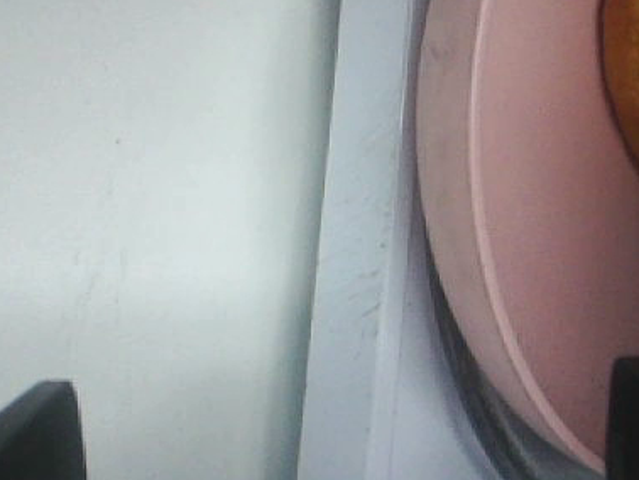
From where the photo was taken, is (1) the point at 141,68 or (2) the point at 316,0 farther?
(2) the point at 316,0

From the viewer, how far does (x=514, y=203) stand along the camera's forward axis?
23.7 centimetres

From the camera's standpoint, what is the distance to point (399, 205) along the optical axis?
0.671 feet

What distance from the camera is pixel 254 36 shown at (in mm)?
237

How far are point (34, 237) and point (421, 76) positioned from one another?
10.0cm

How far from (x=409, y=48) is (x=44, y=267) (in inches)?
4.07

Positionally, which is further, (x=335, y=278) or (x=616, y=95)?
(x=616, y=95)

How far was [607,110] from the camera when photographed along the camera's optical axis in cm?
25.7

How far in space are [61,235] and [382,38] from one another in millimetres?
93

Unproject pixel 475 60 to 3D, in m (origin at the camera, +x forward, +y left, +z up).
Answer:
(0.179, -0.034, 0.039)

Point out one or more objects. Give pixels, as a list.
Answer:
- glass turntable (513, 467)

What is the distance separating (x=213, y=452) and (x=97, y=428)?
0.037 m

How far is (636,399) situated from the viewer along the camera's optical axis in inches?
4.41

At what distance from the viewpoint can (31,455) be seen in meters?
0.105

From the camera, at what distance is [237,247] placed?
0.790 ft

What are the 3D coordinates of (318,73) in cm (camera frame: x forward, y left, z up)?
(25.2, 0.0, 5.0)

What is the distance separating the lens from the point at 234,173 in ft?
0.779
